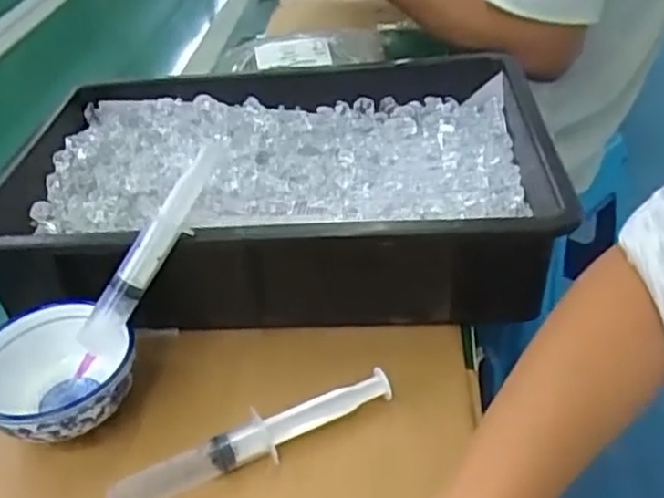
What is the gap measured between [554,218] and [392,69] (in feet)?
0.936

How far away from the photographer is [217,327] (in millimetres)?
519

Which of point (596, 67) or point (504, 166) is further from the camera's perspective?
point (596, 67)

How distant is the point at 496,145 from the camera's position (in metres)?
0.588

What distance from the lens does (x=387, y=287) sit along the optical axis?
1.583ft

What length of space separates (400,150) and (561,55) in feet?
0.925

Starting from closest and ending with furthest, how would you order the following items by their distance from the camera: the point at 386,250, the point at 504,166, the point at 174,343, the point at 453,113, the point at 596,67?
the point at 386,250, the point at 174,343, the point at 504,166, the point at 453,113, the point at 596,67

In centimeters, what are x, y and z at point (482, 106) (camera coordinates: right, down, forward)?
(13.3, -12.6, 63.9)

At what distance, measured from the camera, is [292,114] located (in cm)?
67.8

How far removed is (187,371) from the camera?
1.618ft

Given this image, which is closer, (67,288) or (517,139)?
(67,288)

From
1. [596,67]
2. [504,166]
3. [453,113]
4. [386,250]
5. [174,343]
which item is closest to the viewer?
[386,250]

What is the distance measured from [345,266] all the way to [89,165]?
0.950 feet

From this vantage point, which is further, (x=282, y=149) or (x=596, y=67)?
(x=596, y=67)

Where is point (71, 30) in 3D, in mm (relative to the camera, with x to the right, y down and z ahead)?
(-493, -413, 1344)

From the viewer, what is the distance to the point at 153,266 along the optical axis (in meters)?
0.443

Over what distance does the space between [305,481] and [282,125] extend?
363 millimetres

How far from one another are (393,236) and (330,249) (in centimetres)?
4.1

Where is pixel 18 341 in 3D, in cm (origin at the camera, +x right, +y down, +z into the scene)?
(-20.5, 6.1, 46.4)

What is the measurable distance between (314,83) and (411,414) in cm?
36.9

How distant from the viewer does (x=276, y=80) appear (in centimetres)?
68.4

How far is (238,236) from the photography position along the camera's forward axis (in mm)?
455

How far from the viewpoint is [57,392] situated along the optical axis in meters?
0.461
